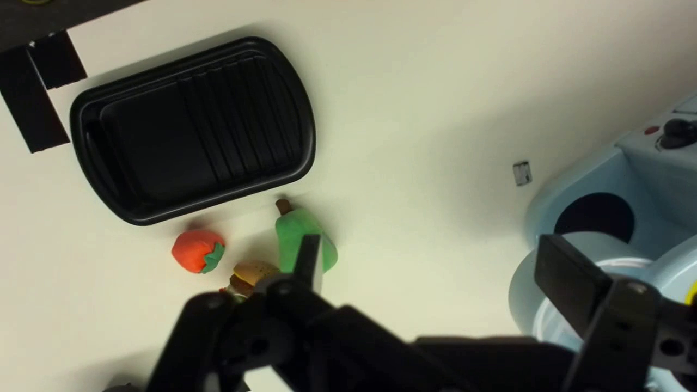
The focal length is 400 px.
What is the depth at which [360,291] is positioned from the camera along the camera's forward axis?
506mm

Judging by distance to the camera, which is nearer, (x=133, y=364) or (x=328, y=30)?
(x=328, y=30)

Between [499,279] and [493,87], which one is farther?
[499,279]

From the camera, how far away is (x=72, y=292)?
507mm

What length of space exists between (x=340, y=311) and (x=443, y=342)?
0.03 meters

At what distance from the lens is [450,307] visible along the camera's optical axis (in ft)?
1.69

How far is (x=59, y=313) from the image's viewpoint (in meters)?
0.52

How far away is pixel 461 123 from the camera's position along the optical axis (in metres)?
0.44

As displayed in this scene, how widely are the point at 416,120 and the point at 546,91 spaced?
0.466 feet

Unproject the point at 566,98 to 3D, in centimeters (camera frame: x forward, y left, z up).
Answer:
(43.1, -23.3, 10.6)

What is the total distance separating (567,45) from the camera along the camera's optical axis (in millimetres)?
415

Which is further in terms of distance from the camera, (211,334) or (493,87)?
(493,87)

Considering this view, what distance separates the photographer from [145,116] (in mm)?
440

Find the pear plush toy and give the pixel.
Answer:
[299, 229]

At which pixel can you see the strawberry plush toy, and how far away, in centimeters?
[196, 250], 43.9 centimeters

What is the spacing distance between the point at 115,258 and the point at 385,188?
0.34 m

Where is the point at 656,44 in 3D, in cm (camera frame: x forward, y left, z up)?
(41.4, -31.7, 15.7)

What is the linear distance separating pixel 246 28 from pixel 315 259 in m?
0.35

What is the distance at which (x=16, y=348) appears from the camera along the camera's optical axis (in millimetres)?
533
